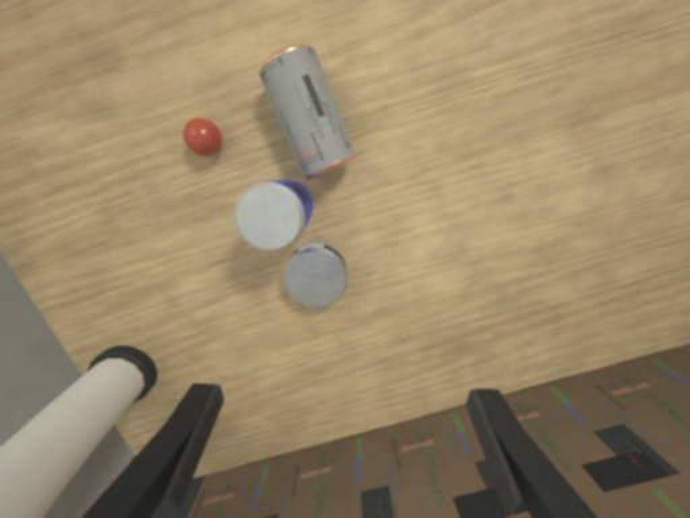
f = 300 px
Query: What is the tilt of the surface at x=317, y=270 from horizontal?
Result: 0 degrees
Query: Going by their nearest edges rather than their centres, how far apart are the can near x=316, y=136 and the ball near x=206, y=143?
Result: 69 millimeters
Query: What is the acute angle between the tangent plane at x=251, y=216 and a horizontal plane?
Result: 0 degrees
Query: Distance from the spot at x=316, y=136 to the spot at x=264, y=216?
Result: 104 millimeters
